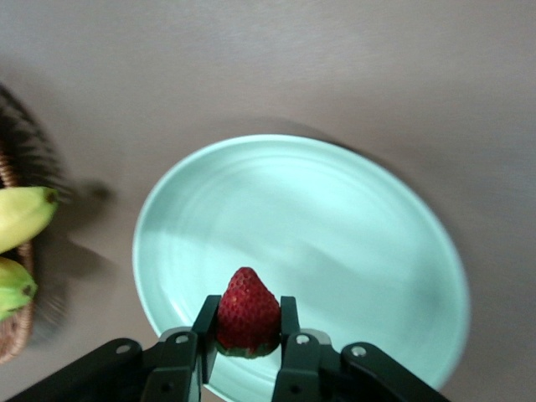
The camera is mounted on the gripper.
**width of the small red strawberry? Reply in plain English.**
I'd put it at 0.026 meters.

